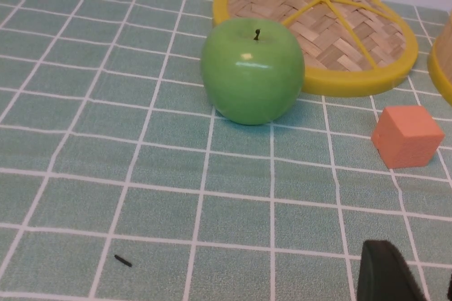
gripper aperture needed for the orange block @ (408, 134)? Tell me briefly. Something like 5.6cm.
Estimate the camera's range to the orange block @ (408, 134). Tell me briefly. Looks like 30.7cm.
